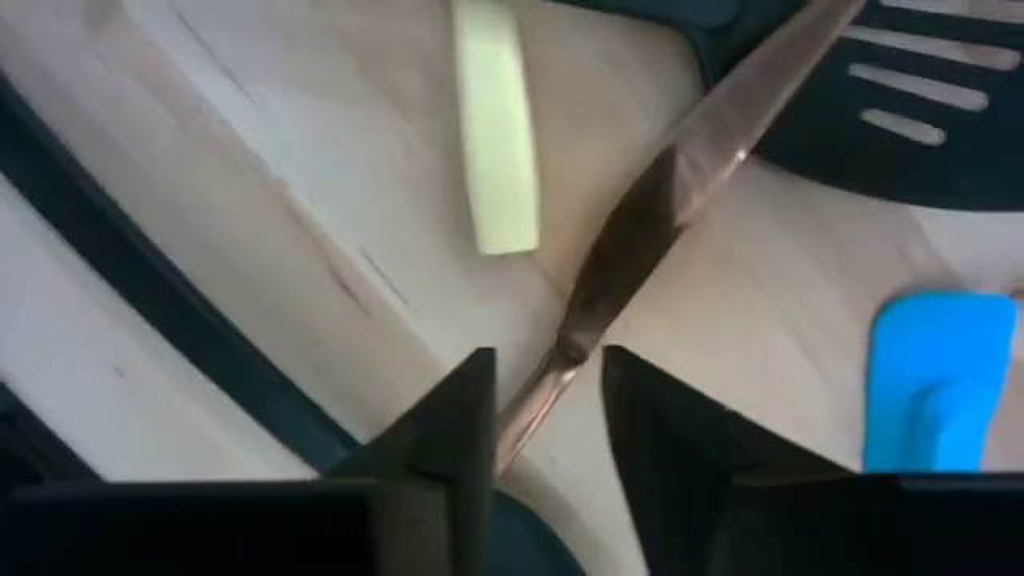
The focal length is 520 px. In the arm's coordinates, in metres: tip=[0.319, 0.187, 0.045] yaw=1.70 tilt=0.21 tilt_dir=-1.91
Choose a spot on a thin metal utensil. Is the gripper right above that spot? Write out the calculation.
Thin metal utensil: at (642, 255)
Going straight down, the gripper lands at: (575, 306)
Error right in the picture ≈ 0.017 m
Error up in the picture ≈ 0.017 m
Picture right, in the arm's axes = (cos(yaw), sin(yaw)) = (cos(1.70), sin(1.70)) = (-0.129, 0.992)
Picture up, in the arm's axes = (-sin(yaw), cos(yaw)) = (-0.992, -0.129)
Move = error right × picture right + error up × picture up = 0.017 × (-0.129, 0.992) + 0.017 × (-0.992, -0.129) = (-0.019, 0.015) m
Goal = tip + move = (0.319, 0.187) + (-0.019, 0.015) = (0.300, 0.202) m
Length of the move = √((-0.019)² + 0.015²) = 0.024 m
Lined up (within 0.02 m)? 0.024 ≥ 0.02, so no
